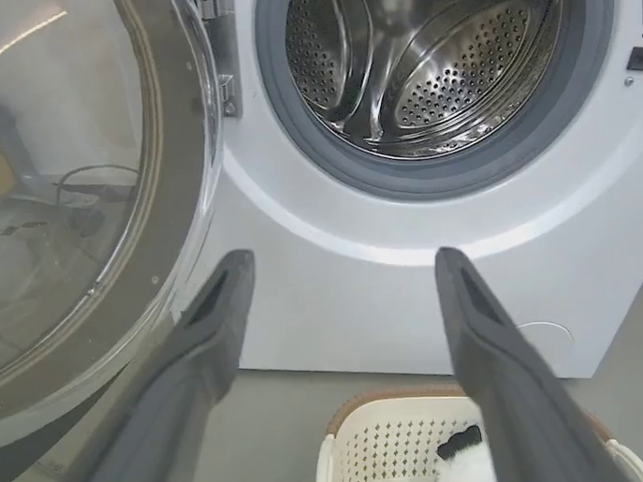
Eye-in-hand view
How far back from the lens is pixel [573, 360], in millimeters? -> About 637 mm.
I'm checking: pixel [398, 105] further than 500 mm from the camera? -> Yes
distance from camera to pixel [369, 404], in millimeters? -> 498 mm or so.
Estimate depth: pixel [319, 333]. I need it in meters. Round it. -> It's about 0.63 m away.
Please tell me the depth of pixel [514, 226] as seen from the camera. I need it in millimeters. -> Close to 533 mm.
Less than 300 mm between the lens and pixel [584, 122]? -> No
